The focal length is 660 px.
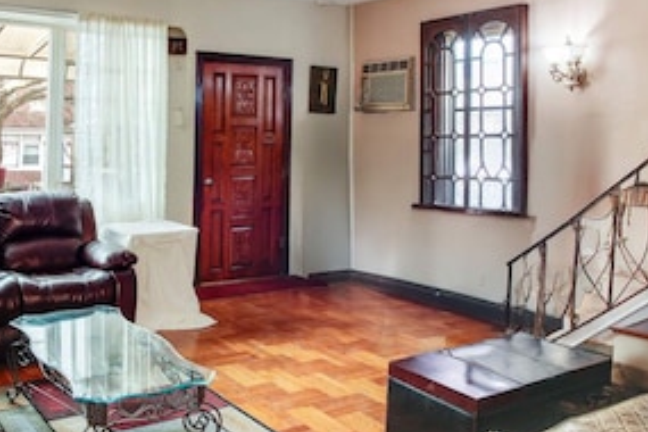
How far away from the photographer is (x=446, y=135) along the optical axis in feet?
18.4

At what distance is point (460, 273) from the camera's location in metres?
5.58

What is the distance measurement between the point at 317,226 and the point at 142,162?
6.26ft

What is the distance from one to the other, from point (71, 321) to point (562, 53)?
3683 mm

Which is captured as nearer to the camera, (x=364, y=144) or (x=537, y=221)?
(x=537, y=221)

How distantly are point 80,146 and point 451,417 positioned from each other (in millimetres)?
3353

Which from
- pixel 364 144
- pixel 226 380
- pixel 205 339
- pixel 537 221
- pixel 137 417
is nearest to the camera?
pixel 137 417

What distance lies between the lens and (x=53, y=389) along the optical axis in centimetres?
316

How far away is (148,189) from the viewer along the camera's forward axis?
5.05 m

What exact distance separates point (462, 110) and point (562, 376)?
9.82 feet

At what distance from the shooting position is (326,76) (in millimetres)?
6230

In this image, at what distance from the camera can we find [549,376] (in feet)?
9.29

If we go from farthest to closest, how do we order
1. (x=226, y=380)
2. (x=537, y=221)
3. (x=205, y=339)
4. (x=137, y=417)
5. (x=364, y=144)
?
(x=364, y=144), (x=537, y=221), (x=205, y=339), (x=226, y=380), (x=137, y=417)

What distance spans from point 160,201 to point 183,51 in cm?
125

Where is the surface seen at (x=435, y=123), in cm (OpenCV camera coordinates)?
(84, -75, 568)

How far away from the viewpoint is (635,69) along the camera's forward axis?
181 inches

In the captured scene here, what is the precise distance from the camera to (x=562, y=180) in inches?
196

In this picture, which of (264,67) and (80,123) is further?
(264,67)

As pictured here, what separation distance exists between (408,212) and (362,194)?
583mm

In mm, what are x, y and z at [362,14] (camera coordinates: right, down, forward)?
(297, -1850, 6254)

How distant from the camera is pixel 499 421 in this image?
260 centimetres

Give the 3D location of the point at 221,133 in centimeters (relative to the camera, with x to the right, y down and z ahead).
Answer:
(-91, -72, 564)

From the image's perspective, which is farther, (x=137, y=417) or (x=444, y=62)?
(x=444, y=62)
